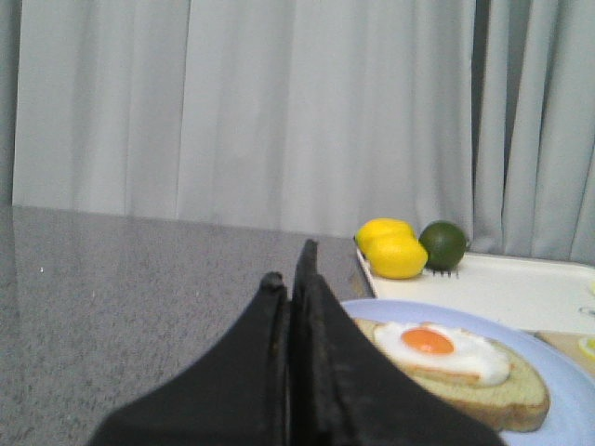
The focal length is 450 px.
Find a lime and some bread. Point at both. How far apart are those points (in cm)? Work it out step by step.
Lime: at (442, 239), depth ≈ 64.7 cm
Bread: at (515, 404), depth ≈ 31.2 cm
Gap in the image plane ≈ 10.3 cm
Depth gap = 64.7 - 31.2 = 33.5 cm
Total distance = √(gap in the image plane² + depth gap²) = √(10.3² + 33.5²) = 35.0 cm
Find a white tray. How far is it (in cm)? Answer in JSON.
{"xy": [532, 295], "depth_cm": 59.7}
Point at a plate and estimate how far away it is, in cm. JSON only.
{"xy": [569, 426], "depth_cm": 31.7}
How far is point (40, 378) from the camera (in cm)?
32.7
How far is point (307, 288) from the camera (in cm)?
11.0
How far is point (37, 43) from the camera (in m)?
0.75
